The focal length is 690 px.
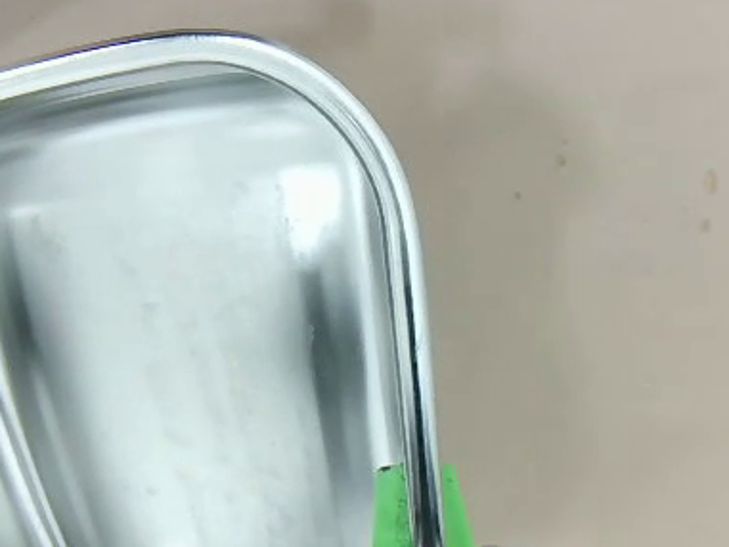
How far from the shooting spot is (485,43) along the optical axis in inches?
11.98

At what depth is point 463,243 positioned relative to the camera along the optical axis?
329 millimetres

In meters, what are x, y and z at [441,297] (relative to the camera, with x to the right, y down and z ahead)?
(0.037, 0.011, 0.336)

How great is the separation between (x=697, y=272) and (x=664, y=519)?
0.150 metres

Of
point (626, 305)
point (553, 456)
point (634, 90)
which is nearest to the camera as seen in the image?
point (634, 90)

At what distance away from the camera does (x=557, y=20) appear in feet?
0.984

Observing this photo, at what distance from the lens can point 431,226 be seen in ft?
1.075

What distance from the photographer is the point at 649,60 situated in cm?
30.2

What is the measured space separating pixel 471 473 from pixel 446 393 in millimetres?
50

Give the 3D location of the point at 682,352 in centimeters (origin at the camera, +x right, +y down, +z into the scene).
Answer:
(16.6, 3.9, 33.8)

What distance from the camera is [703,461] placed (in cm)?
35.3

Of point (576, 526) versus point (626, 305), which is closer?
point (626, 305)

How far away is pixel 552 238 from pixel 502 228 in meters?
0.025

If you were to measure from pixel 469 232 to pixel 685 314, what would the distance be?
122 millimetres

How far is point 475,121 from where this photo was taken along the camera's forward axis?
31.4 cm

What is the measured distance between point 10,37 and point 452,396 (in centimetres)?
29.4

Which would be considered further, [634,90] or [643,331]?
[643,331]

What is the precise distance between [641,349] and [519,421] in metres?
0.075

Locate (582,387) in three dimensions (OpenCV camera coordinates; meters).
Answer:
(0.113, 0.058, 0.345)

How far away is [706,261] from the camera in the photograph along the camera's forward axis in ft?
1.066

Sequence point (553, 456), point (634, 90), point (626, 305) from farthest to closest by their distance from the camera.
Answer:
point (553, 456) → point (626, 305) → point (634, 90)

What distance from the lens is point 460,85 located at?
0.310m
